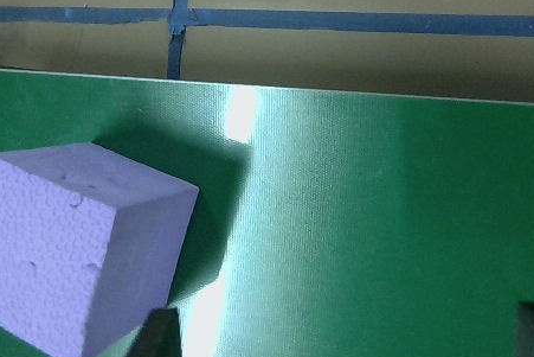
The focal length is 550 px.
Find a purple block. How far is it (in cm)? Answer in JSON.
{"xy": [78, 231], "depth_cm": 19.9}
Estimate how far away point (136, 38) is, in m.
0.33
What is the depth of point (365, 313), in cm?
22.4
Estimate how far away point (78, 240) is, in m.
0.20
